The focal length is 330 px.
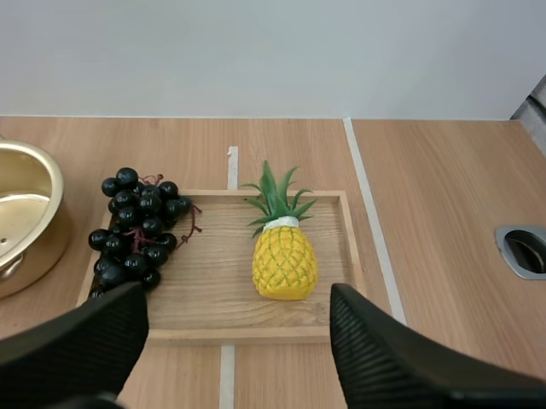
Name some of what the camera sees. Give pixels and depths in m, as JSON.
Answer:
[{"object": "pineapple", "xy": [282, 255], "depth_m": 0.279}]

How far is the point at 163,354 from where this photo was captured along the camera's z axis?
0.290 metres

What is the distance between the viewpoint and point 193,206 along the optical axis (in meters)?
0.362

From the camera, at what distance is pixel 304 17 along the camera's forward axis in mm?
362

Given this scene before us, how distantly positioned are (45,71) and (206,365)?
0.394 m

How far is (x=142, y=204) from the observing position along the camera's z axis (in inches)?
11.98

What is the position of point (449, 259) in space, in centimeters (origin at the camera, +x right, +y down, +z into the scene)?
(18.8, 5.7, 35.8)

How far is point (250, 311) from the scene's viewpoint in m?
0.307

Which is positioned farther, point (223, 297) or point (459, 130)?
point (459, 130)

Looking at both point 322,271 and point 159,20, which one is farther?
point 159,20

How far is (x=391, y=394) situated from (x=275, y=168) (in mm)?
366

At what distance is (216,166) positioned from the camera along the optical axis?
0.418m

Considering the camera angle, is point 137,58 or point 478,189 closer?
point 137,58

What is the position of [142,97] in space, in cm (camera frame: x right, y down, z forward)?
(-17.8, -14.7, 43.8)

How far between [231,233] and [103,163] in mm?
198

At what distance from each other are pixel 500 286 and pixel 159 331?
1.118ft

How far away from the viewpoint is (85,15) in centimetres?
35.0

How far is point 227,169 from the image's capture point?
41.6cm
